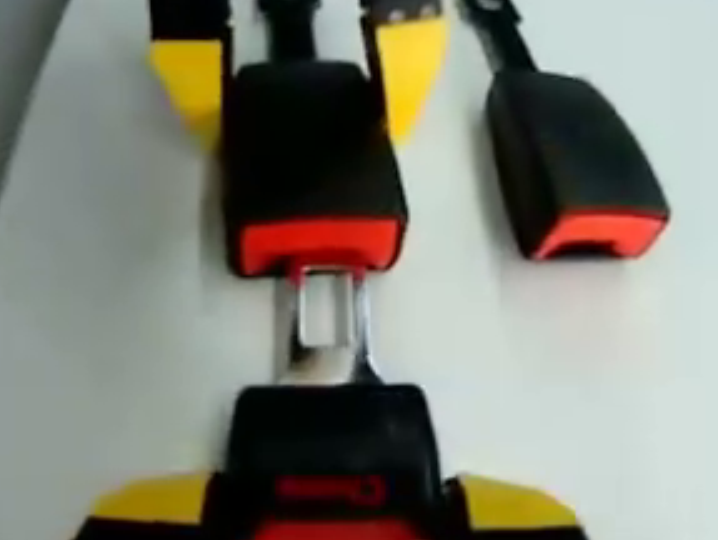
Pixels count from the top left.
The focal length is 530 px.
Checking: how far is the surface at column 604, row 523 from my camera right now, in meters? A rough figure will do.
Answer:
0.14 meters
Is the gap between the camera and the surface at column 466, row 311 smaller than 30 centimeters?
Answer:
yes
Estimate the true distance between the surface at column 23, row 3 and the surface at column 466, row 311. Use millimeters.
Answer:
258 millimeters
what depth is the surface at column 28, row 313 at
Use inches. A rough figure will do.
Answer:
6 inches
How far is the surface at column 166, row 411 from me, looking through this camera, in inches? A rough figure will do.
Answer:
5 inches
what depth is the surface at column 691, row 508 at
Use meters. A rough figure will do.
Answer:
0.14 meters
